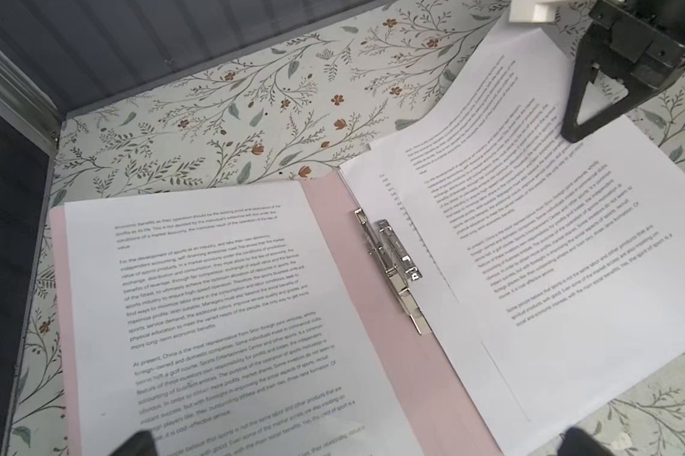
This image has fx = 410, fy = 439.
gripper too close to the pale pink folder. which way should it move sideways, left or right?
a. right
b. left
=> b
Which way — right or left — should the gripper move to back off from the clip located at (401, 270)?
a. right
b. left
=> b
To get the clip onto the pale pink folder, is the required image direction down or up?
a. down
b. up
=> a
